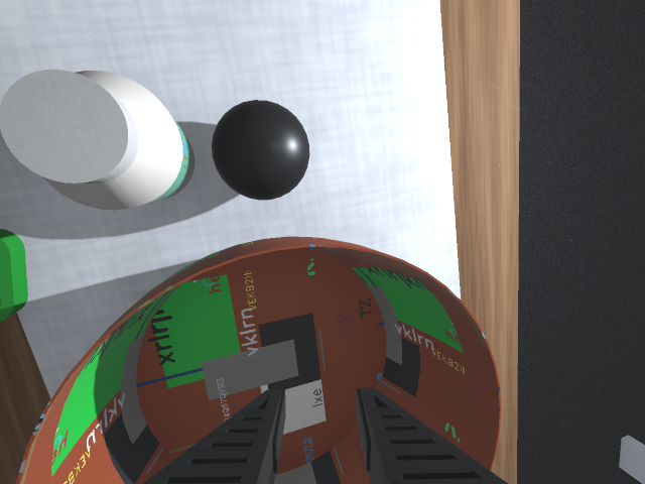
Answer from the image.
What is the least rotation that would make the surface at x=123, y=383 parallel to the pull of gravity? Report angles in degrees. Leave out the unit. 17
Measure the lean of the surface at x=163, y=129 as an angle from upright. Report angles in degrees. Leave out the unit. 29
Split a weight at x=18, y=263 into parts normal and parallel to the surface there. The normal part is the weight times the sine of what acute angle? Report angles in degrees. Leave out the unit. 0
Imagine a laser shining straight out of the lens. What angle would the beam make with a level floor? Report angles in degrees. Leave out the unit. 70
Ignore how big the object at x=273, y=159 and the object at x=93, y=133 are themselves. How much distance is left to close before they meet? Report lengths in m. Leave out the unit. 0.011
